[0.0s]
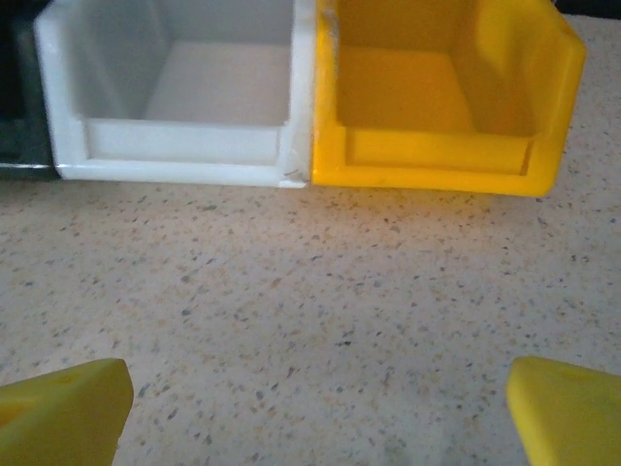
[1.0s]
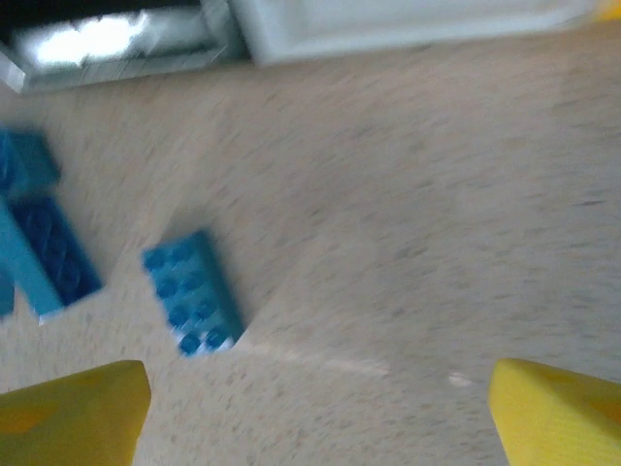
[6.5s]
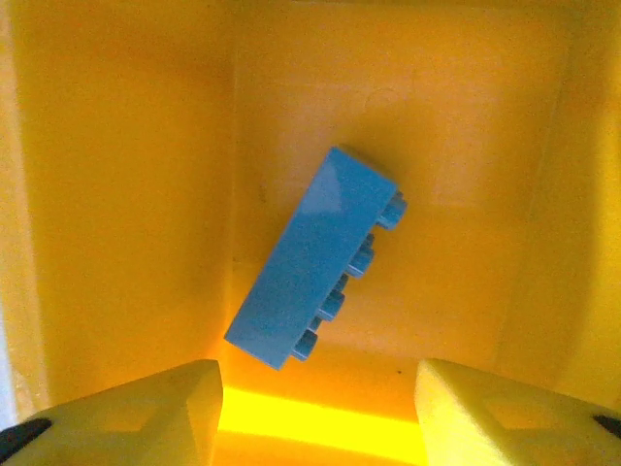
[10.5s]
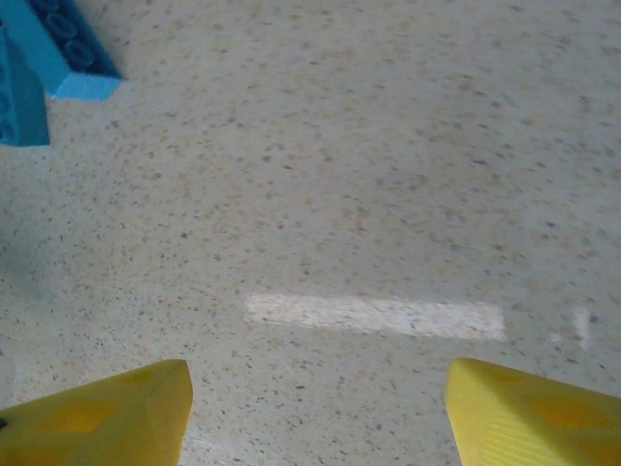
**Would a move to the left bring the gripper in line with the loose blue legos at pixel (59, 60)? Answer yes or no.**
Yes.

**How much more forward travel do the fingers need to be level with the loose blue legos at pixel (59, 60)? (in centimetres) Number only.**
12.7

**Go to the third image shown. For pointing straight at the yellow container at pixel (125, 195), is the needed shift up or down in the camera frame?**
up

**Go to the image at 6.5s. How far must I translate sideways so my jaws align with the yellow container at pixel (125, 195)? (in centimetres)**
left by 4.1

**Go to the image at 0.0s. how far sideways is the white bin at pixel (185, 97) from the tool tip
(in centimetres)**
left by 8.8

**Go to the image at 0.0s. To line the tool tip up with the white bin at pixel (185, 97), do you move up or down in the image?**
up

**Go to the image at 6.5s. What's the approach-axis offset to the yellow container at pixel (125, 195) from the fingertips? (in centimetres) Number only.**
0.7

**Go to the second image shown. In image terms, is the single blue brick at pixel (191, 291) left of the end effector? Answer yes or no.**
Yes.

